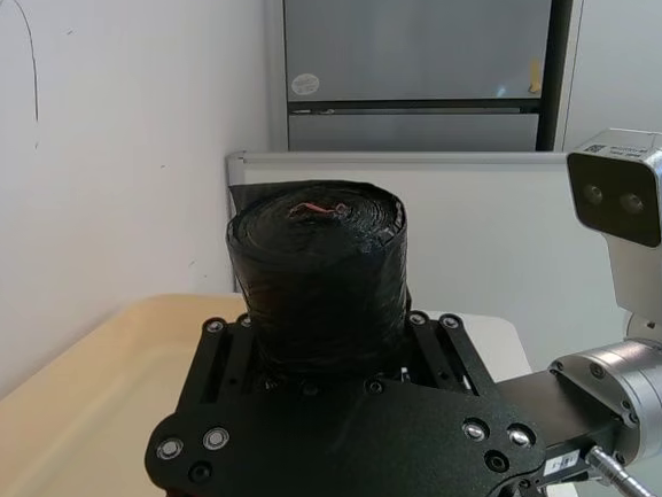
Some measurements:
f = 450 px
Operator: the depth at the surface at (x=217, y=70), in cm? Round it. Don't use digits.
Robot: Eighty-two centimetres
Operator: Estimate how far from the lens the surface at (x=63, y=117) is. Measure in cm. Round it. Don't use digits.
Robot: Forty-six centimetres
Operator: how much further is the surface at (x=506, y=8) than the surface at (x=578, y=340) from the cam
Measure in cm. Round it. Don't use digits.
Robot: Fourteen centimetres
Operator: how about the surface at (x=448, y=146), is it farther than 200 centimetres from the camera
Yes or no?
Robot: No
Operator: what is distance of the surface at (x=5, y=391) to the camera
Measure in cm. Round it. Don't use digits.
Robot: Forty-one centimetres
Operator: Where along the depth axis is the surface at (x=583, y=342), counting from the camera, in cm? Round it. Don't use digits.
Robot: Eighty-seven centimetres
